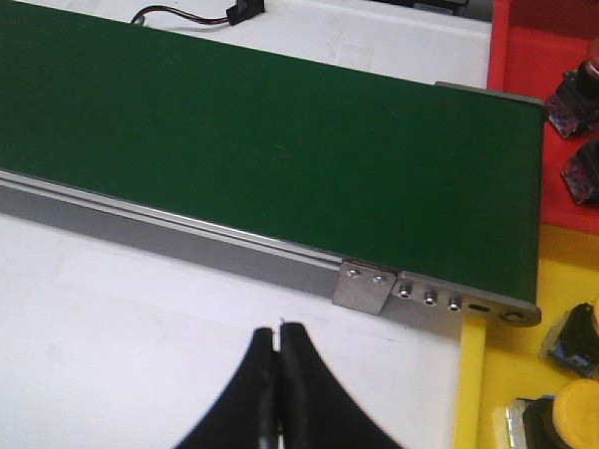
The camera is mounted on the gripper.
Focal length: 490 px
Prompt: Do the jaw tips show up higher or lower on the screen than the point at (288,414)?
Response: higher

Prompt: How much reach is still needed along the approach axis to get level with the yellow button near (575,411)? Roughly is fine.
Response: 0.10 meters

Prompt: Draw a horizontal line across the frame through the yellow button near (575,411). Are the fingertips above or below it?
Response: above

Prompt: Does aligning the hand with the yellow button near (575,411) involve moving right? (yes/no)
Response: yes

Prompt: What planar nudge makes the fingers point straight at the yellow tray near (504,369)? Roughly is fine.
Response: right: 0.15 meters, down: 0.13 meters

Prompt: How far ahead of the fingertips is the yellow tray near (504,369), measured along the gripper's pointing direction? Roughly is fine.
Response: 0.18 meters

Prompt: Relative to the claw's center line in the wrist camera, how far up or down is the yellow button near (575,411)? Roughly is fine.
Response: down: 0.10 meters

